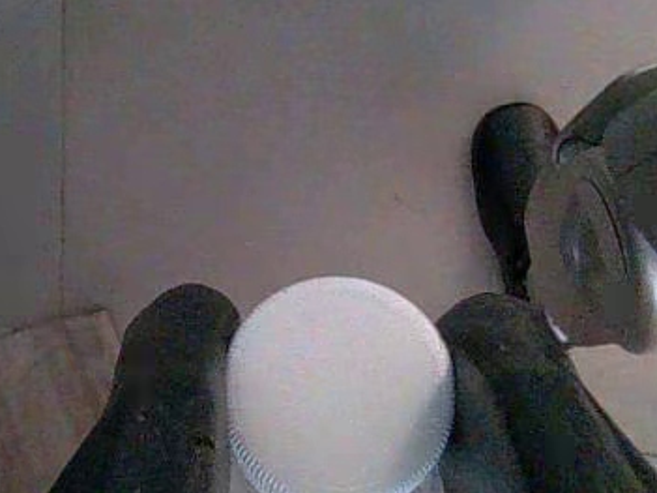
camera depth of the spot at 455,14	60.3 cm
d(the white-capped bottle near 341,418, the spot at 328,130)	55.2 cm
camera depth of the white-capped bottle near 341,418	8.8 cm
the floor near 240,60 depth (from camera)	62.4 cm
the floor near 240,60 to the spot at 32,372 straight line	33.5 cm
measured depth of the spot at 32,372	67.7 cm
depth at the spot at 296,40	61.7 cm
